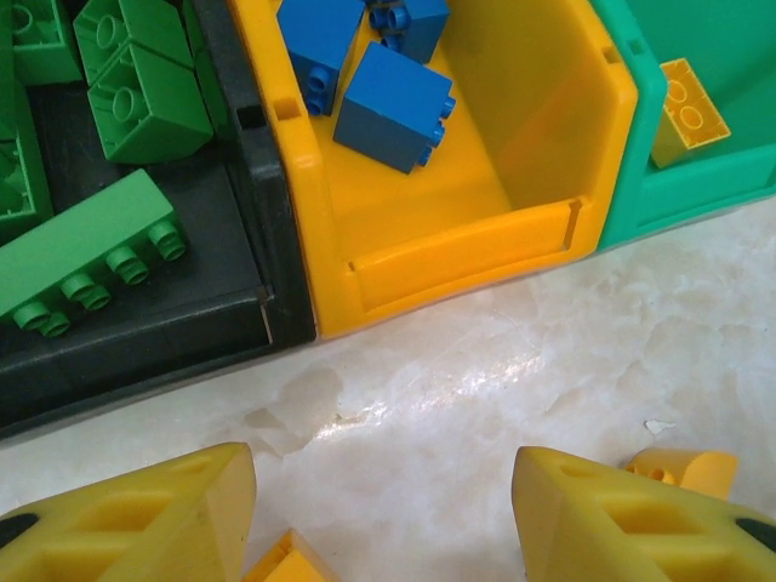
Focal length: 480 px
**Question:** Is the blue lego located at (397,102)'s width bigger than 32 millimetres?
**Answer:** yes

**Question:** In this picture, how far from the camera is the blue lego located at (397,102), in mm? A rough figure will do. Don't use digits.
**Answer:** one hundred ninety-two millimetres

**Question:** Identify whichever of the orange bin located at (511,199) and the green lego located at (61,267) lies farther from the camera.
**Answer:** the orange bin

